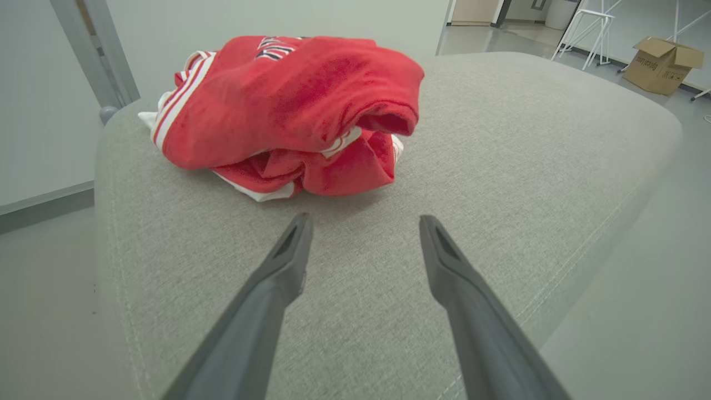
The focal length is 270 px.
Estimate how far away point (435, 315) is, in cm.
17.7
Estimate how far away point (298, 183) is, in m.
0.213
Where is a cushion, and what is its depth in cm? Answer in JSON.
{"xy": [536, 156], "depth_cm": 32.4}
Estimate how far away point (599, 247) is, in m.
0.263
